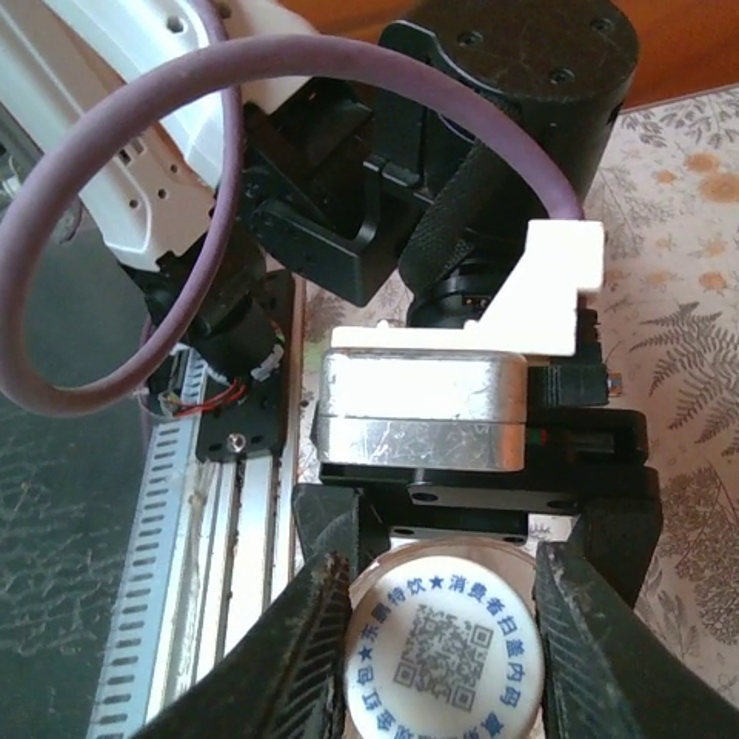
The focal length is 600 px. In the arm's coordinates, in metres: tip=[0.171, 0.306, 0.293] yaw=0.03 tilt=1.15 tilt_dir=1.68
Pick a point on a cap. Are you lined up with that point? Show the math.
Cap: pixel (448, 665)
Where the gripper would land if lowered straight down: (439, 575)
Offset right in the picture ~ 0.002 m
Offset up in the picture ~ -0.014 m
Picture right, in the arm's axes = (cos(yaw), sin(yaw)) = (cos(0.03), sin(0.03)) = (1.000, 0.030)
Picture up, in the arm's axes = (-sin(yaw), cos(yaw)) = (-0.030, 1.000)
Move = offset right * picture right + offset up * picture up = 0.002 * (1.000, 0.030) + (-0.014) * (-0.030, 1.000) = (0.002, -0.014) m
New position = tip + move = (0.171, 0.306) + (0.002, -0.014) = (0.173, 0.292) m
Length of the move = sqrt(0.002**2 + (-0.014)**2) = 0.014 m
Lined up (within 0.02 m)? 0.014 < 0.02, so yes
